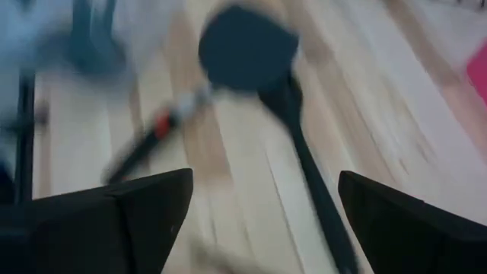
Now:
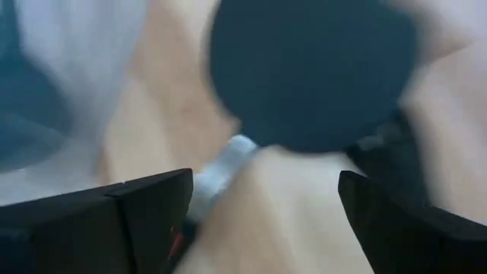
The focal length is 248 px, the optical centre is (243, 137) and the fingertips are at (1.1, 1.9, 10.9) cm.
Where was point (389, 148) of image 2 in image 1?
[279, 91]
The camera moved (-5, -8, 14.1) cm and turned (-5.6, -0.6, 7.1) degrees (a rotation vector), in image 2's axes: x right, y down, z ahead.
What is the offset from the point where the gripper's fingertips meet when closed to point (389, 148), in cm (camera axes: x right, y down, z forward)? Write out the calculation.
In image 1: (279, 91)
Lens distortion: small
Without the rotation = (279, 91) rotated by (5.6, 0.6, -7.1) degrees = (275, 61)
Shift in x = 275 - 389 = -114 px
Pixels from centre = 275 - 243 = 32 px
Depth = (focal length * move right - pixels from centre * move ahead) / shift = (248 * (-5) - 32 * 14.1) / (-114) = (-1240 - 451.2) / (-114) = -1691.2 / (-114) = 14.8 cm
Right of the camera = (x - centre x) * depth / focal length = (389 - 243) * 14.8 / 248 = 8.7 cm
Down from the camera = (y - centre y) * depth / focal length = (148 - 137) * 14.8 / 248 = 0.7 cm
From the fingertips = (right, down, depth) - fingertips = (8.7, 0.7, 14.8) - (1.1, 1.9, 10.9) = (7.6, -1.2, 3.9) cm
Between the fingers? no
